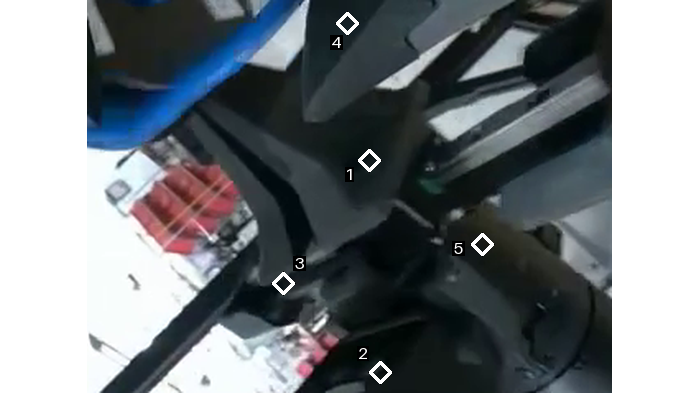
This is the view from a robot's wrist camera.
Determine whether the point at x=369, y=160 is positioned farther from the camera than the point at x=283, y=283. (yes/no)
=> No.
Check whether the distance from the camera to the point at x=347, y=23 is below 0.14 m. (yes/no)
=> Yes.
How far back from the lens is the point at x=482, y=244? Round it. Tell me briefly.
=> The camera is 0.18 m from the point at x=482, y=244.
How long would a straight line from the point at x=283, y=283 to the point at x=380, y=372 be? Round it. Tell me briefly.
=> Best guess: 0.07 m.
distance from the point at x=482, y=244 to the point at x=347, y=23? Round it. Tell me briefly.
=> About 0.12 m.
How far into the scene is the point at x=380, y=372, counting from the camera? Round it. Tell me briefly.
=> Estimated at 0.16 m.
